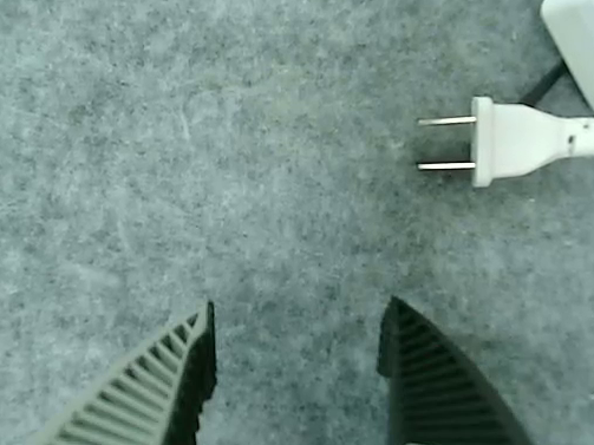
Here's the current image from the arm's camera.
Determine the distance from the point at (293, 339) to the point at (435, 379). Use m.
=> around 0.057m
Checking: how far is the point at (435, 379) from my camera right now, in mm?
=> around 95mm
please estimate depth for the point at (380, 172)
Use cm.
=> around 15.7cm
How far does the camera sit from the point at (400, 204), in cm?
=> around 15.6cm
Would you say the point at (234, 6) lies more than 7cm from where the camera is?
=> yes
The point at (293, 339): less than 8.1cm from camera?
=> no
